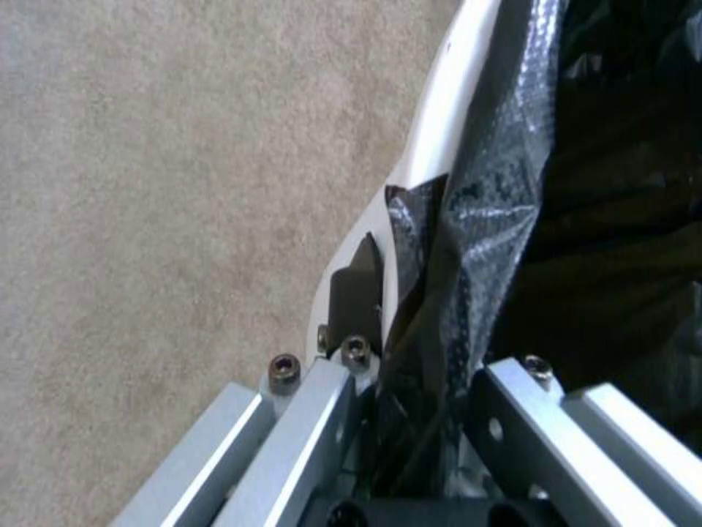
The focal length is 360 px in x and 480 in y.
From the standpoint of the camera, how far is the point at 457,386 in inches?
3.21

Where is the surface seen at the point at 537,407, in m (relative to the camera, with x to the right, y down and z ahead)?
(0.040, 0.023, 0.075)

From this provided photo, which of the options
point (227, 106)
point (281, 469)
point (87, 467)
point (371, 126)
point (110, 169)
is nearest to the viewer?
point (281, 469)

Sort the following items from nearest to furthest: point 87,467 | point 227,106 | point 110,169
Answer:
1. point 87,467
2. point 110,169
3. point 227,106

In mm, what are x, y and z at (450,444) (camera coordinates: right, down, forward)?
(23, 32, 83)

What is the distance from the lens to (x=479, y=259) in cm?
8.3

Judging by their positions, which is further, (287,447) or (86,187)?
(86,187)

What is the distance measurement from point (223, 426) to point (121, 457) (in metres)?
0.292

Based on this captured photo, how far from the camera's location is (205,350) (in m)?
0.349

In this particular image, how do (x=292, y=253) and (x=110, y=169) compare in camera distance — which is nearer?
(x=110, y=169)

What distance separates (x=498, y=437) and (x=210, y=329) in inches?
12.73

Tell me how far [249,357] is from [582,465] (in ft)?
1.149

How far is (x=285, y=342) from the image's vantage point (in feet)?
1.334

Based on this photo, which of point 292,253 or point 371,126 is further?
point 371,126

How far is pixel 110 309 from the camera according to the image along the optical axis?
0.303 meters

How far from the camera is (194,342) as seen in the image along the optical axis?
34.3cm

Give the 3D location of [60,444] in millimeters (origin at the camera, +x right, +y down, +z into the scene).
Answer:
(-224, 106, 271)

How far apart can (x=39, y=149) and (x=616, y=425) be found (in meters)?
0.385

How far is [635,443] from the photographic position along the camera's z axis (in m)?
0.069

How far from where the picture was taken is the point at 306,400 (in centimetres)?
8.0

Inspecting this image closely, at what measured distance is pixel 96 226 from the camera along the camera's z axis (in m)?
0.304

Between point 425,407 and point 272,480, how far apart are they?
37 millimetres

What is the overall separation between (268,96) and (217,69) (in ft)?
0.206
